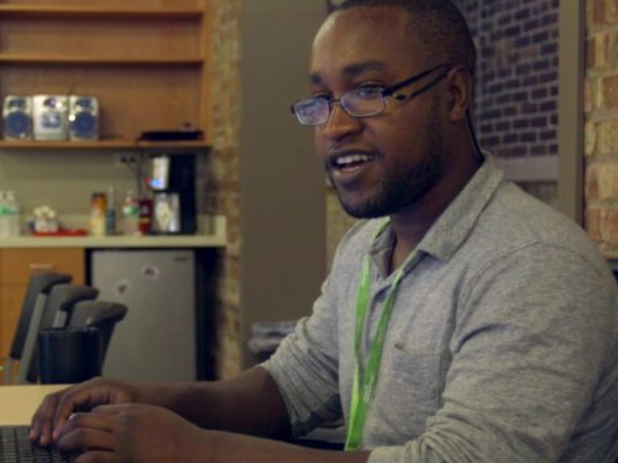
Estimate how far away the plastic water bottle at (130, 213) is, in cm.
638.3
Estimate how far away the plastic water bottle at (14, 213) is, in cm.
639.8
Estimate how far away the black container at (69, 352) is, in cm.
223.4
